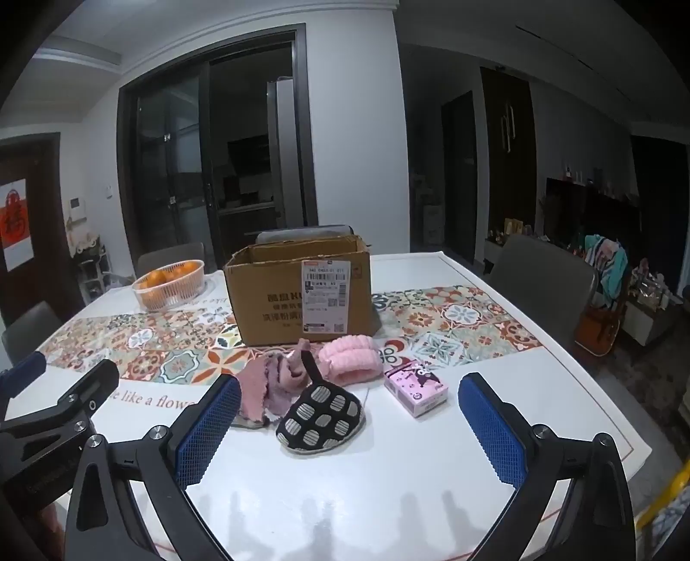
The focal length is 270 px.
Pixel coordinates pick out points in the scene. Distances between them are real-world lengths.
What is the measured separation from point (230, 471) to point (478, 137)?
316.9 cm

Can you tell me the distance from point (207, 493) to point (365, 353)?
0.27m

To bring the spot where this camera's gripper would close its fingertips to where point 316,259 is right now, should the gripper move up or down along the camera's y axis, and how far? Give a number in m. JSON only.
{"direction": "up", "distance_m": 0.093}

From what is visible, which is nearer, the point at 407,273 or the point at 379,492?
the point at 379,492

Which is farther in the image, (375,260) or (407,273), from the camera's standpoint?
(375,260)

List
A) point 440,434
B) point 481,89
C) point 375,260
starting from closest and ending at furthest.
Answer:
1. point 440,434
2. point 375,260
3. point 481,89

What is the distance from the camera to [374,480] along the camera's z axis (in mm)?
224

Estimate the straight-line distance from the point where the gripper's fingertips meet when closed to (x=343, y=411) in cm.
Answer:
16.0

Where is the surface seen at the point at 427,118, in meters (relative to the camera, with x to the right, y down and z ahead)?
(1.131, -2.577, 3.074)

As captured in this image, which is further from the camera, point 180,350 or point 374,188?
point 374,188

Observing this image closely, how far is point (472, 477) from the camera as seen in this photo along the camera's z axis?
0.682 ft

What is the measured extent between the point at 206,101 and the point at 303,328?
1898mm

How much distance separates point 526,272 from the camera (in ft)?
1.85

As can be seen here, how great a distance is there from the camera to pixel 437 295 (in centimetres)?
59.4

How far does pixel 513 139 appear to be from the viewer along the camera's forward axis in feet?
6.60

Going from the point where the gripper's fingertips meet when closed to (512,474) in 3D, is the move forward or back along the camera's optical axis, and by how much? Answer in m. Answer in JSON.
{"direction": "back", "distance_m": 0.073}

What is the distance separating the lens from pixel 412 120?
316.2cm

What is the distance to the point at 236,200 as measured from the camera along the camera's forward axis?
349.2 centimetres

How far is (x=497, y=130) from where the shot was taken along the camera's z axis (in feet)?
6.54

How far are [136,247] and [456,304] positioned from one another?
2.27 metres

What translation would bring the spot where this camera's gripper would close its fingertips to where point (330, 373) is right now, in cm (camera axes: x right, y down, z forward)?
(-2.4, 6.1, 20.2)

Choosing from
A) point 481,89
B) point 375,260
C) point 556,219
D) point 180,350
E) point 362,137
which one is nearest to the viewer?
point 180,350

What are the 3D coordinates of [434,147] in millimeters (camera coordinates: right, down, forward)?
(1224, -2155, 3252)

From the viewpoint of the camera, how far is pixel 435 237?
364.8cm

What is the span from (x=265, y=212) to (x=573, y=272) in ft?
11.68

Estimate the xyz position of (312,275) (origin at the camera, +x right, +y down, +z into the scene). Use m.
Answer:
(-0.055, -0.033, 0.403)

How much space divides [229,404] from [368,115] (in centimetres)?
172.5
